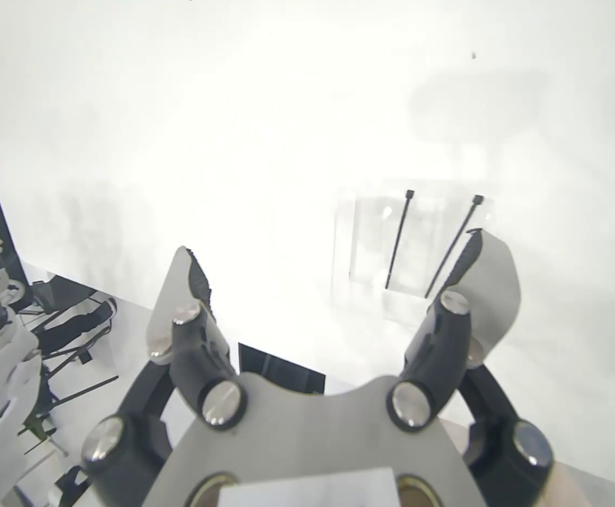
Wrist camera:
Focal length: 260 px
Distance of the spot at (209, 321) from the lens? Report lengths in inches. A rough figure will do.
3 inches

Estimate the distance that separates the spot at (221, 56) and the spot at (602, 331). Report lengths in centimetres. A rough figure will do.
36 centimetres

